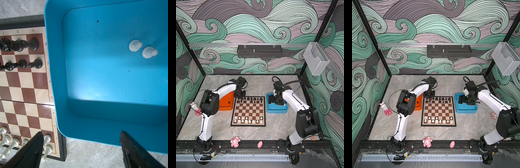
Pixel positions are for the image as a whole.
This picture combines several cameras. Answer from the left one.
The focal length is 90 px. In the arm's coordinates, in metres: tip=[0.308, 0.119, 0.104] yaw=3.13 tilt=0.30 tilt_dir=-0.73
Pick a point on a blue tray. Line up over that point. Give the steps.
Blue tray: pixel (124, 119)
Where the gripper would land: (91, 96)
Error right in the picture ≈ 0.065 m
Error up in the picture ≈ -0.037 m
Picture right, in the arm's axes = (cos(yaw), sin(yaw)) = (cos(3.13), sin(3.13)) = (-1.000, 0.012)
Picture up, in the arm's axes = (-sin(yaw), cos(yaw)) = (-0.012, -1.000)
Move = error right × picture right + error up × picture up = 0.065 × (-1.000, 0.012) + (-0.037) × (-0.012, -1.000) = (-0.065, 0.038) m
Goal = tip + move = (0.308, 0.119) + (-0.065, 0.038) = (0.243, 0.157) m
Length of the move = √((-0.065)² + 0.038²) = 0.075 m
Lined up before moving (within 0.02 m)? 0.075 ≥ 0.02, so no
